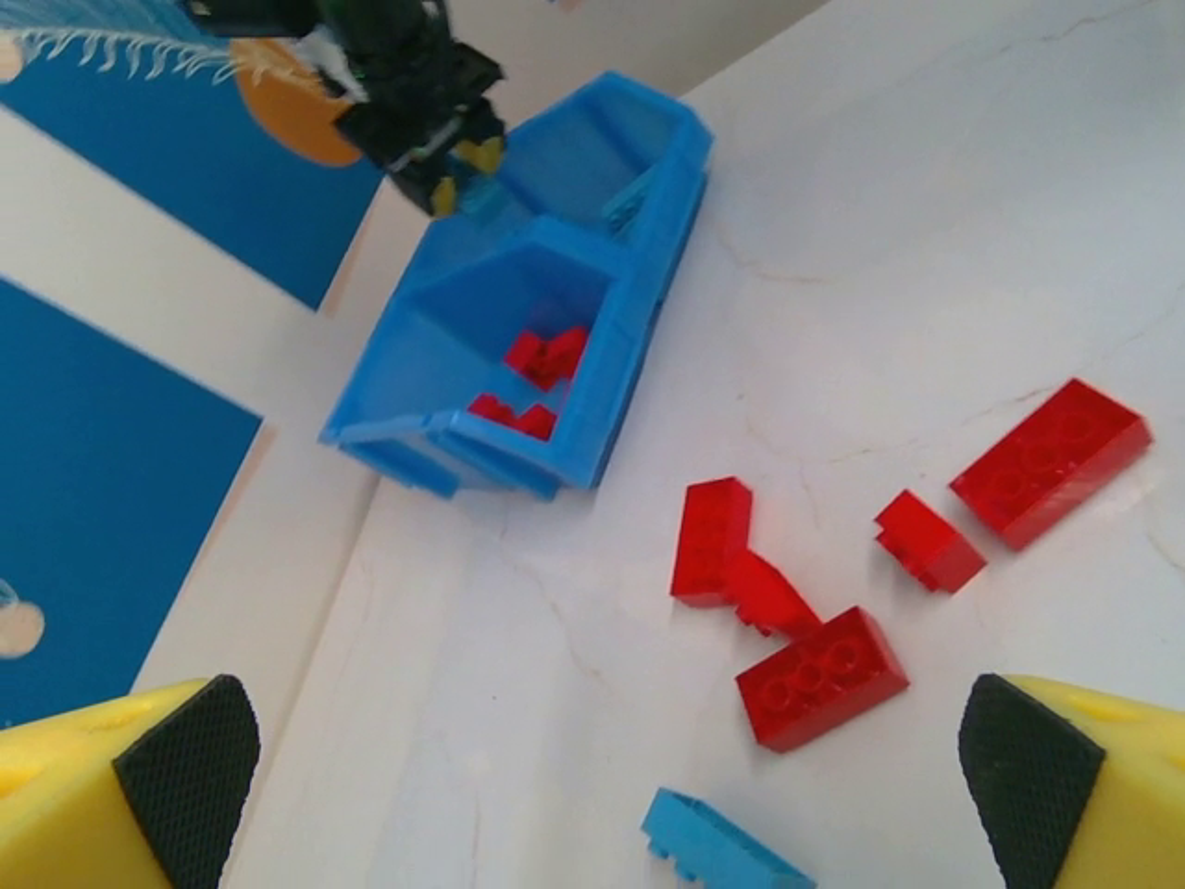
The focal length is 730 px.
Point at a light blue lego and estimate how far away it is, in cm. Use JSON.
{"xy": [713, 852], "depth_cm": 27.9}
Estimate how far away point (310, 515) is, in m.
0.679
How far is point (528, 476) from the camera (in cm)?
49.1
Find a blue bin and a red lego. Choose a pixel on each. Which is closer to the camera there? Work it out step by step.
Blue bin: at (565, 241), depth ≈ 48.6 cm
Red lego: at (1080, 439), depth ≈ 27.1 cm
Comparison: 27.1 < 48.6
Closer: red lego
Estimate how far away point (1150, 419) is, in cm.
27.8
